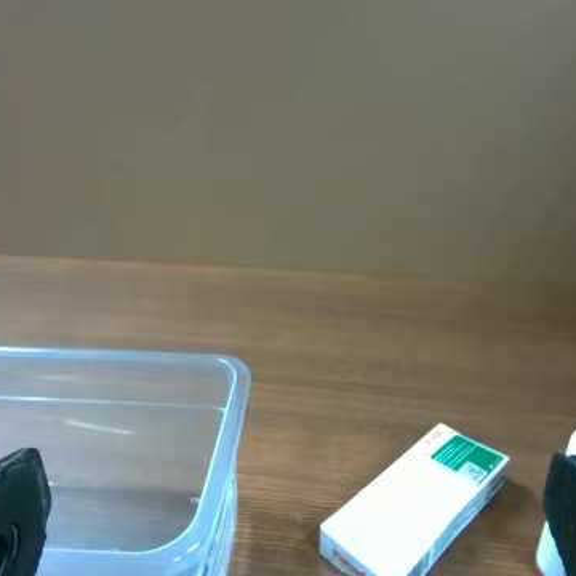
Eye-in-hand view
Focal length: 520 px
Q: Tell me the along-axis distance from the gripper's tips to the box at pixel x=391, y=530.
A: ~0.124 metres
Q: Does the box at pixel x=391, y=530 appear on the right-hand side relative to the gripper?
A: Yes
